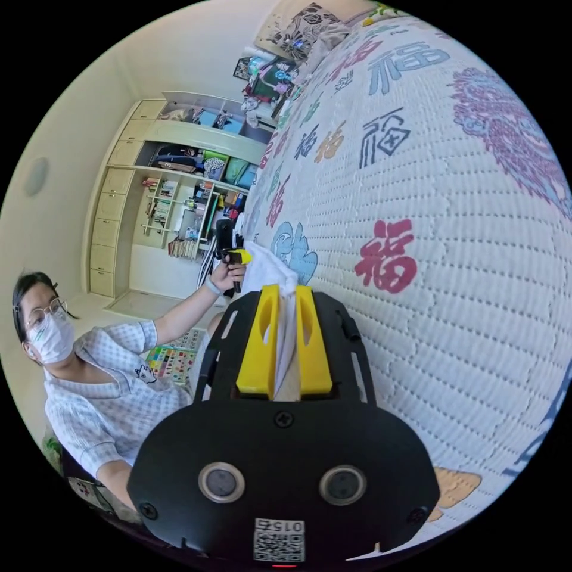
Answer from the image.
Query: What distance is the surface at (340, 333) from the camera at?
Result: 8.0 centimeters
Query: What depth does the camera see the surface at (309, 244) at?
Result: 16.0 centimeters
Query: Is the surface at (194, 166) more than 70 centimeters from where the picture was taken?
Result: yes
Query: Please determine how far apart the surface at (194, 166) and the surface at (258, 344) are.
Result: 249.8 centimeters
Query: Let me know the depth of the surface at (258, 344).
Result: 7.6 centimeters
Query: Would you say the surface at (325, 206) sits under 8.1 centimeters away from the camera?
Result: no
